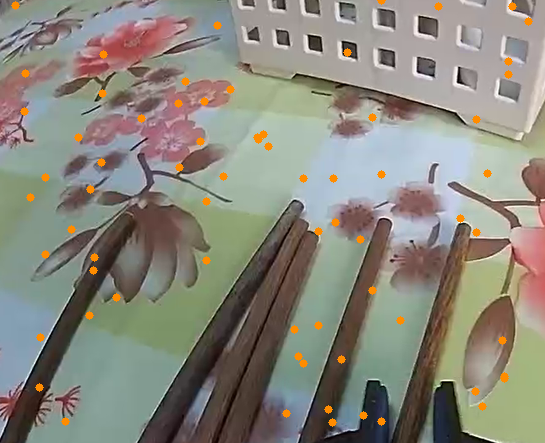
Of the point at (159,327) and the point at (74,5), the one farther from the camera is the point at (74,5).
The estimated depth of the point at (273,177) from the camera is 195 mm.
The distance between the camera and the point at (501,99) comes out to 178 mm.
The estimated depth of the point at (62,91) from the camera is 285 mm.
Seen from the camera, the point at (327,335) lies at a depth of 145 mm.
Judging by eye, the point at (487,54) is 169 mm from the camera.
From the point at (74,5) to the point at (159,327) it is 352 mm.
